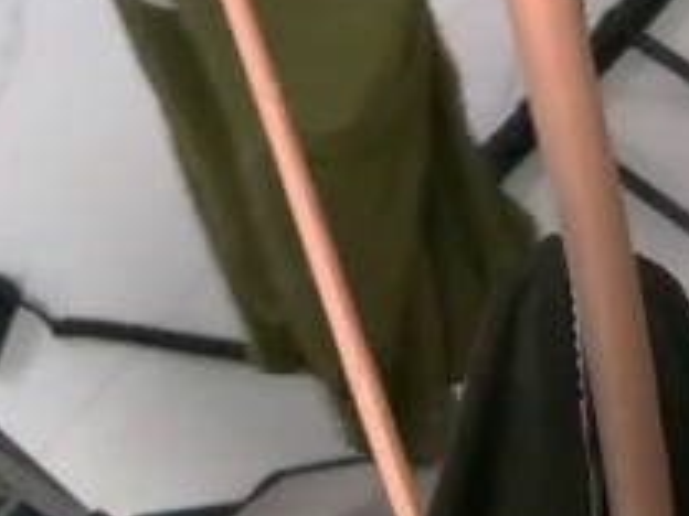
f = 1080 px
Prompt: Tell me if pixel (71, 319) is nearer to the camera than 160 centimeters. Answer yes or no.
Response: Yes.

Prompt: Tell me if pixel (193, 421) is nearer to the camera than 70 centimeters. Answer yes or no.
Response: No.

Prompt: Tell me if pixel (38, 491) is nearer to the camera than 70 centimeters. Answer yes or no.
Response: Yes.

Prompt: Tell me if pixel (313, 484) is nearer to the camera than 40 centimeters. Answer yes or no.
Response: No.

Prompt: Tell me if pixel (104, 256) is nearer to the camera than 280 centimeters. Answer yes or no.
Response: Yes.

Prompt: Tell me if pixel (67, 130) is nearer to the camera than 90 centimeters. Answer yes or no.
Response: No.

